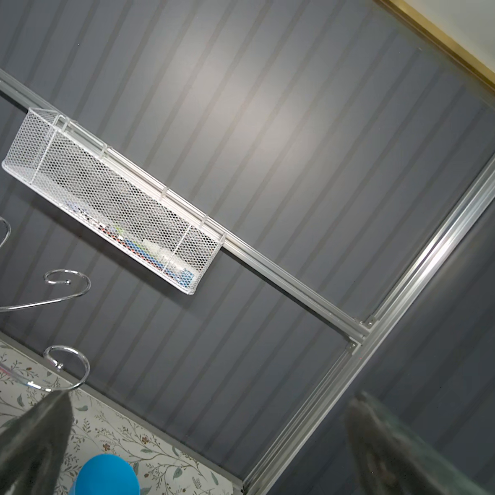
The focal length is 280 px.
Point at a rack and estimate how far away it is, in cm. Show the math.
Position in the image: (125, 208)
Edges: (18, 131), (209, 264)
Apparent span = √((209 - 18)² + (264 - 131)²) = 233 px
Actual span ≈ 38.4 cm
Distance from the camera = focal length × actual span / apparent span = 280 × 38.4 / 233 = 46.1 cm
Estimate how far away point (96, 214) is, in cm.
48.7
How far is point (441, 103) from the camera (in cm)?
55.0
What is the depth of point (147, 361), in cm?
67.2
